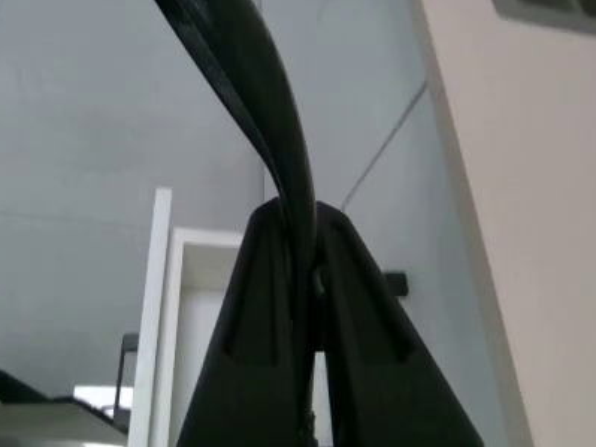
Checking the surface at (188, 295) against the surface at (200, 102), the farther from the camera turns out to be the surface at (200, 102).
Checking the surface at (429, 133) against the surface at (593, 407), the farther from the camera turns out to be the surface at (429, 133).
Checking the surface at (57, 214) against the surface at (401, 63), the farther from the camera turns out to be the surface at (57, 214).
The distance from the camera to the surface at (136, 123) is 1.199 m.
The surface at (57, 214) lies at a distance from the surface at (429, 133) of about 0.917 m.
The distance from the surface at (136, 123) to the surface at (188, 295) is 0.691 m.
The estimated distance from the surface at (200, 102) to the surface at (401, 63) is 0.878 m.
